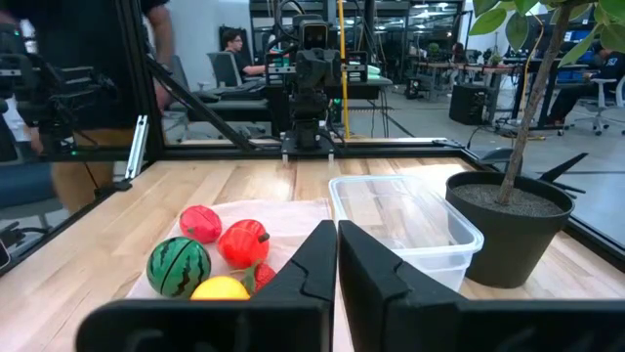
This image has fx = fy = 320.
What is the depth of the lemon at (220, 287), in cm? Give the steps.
Actual size: about 4.3 cm
Edges: (196, 287), (244, 287)
Apparent size = 244 - 196 = 48 px
Depth = focal length * actual size / apparent size = 320 * 4.3 / 48 = 28.7 cm
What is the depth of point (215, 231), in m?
0.410
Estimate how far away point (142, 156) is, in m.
0.690
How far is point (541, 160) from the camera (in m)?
3.508
